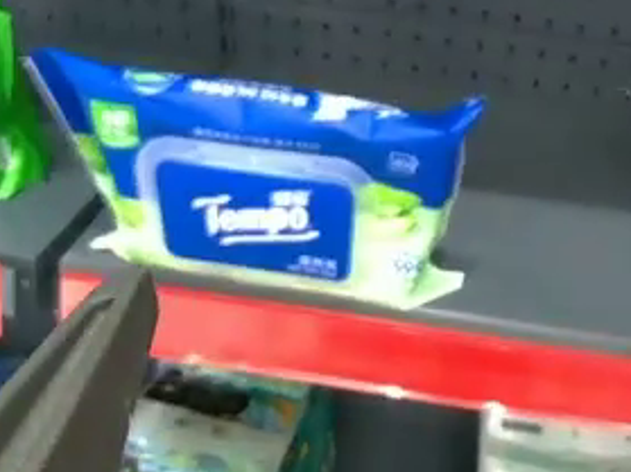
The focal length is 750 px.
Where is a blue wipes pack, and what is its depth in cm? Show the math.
Location: (279, 184)
Edges: (84, 161), (450, 204)
Apparent span = sqrt((450 - 84)^2 + (204 - 161)^2) = 369 px
Physical span: about 18.0 cm
Distance from the camera = focal length * physical span / apparent span = 750 * 18.0 / 369 = 36.6 cm
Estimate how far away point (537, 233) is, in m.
0.456
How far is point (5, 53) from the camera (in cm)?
39.6
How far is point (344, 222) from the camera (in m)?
0.351
